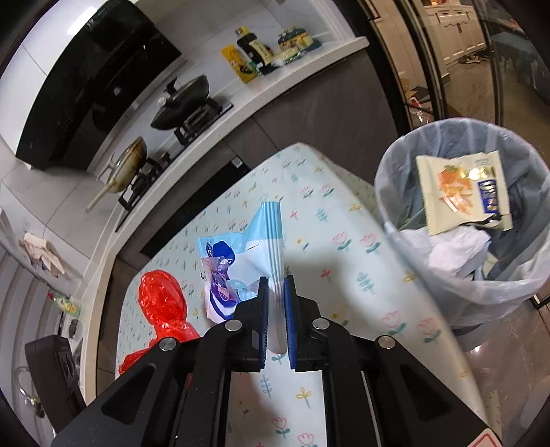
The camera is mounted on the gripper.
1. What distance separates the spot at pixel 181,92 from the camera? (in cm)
Maybe 60 centimeters.
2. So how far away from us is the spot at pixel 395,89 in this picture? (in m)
Somewhere near 0.64 meters.
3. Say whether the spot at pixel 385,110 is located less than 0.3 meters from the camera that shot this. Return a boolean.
False
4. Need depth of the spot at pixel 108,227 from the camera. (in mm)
894 millimeters.
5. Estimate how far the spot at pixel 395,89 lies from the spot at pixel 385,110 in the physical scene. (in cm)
11 centimeters or so.
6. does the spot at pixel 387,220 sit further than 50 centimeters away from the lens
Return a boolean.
False
